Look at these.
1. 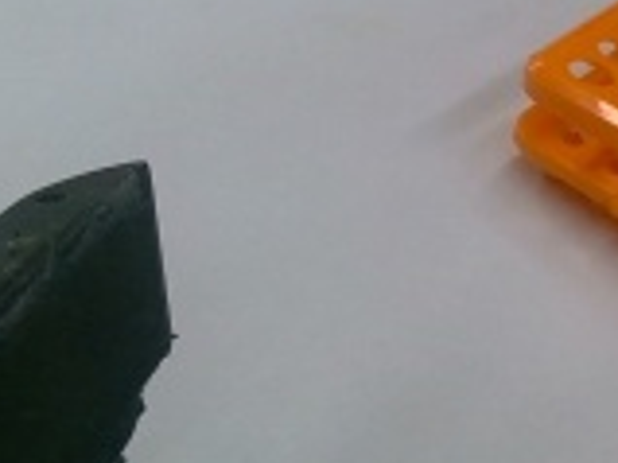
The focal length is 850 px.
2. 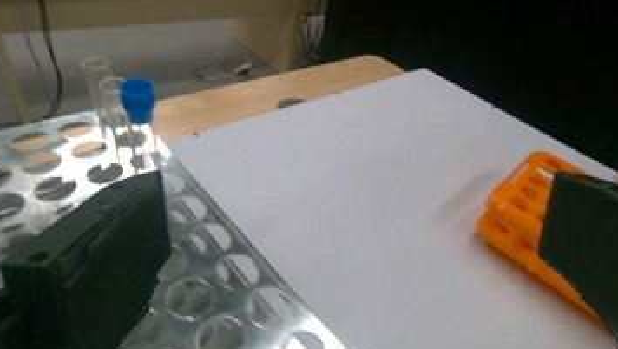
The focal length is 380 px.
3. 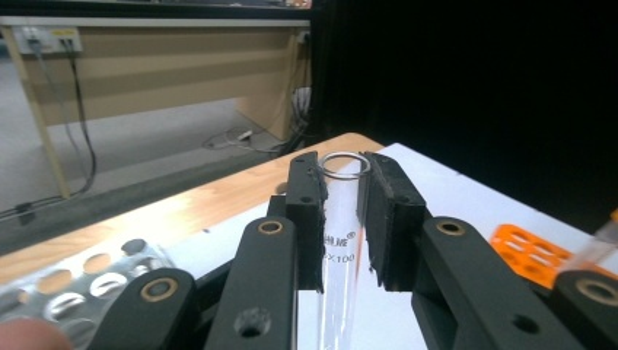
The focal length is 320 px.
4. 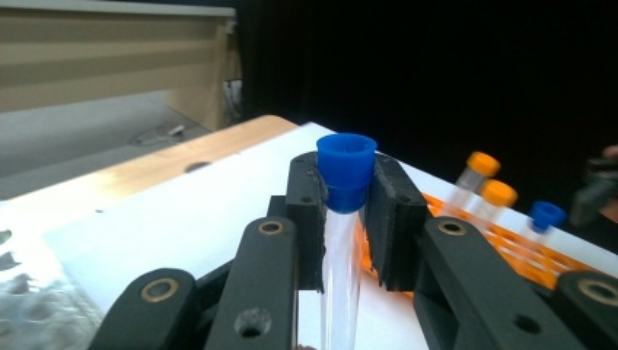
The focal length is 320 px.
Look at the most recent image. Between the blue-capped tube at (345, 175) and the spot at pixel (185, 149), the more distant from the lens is the spot at pixel (185, 149).
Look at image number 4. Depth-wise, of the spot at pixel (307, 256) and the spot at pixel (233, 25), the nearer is the spot at pixel (307, 256).
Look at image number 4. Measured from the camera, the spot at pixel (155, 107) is 217.6 centimeters away.
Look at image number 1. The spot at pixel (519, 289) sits 27.4 centimeters from the camera.
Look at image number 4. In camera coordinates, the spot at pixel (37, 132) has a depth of 169.3 centimeters.
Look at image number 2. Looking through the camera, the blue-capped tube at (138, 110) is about 18.2 centimeters away.
